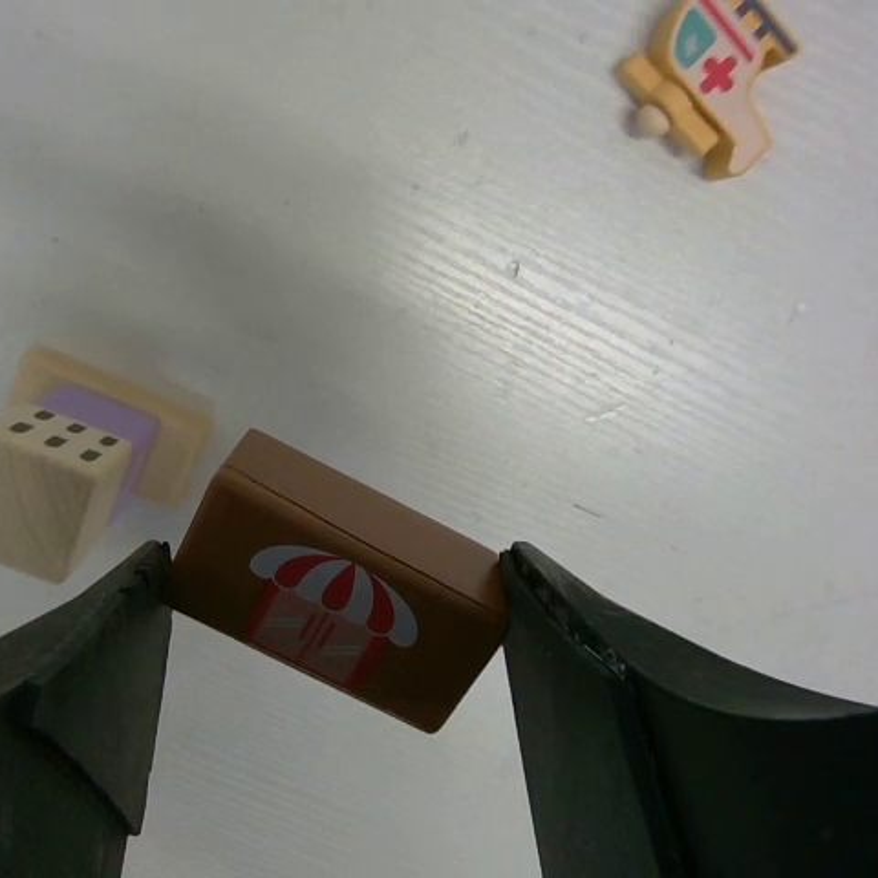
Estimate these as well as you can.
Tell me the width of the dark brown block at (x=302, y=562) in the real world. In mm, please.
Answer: Probably around 36 millimetres.
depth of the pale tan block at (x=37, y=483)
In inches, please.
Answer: That's 6.3 inches.
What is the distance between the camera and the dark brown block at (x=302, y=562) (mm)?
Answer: Close to 127 millimetres.
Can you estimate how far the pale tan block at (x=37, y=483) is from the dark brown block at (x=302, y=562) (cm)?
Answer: It's about 7.1 centimetres.
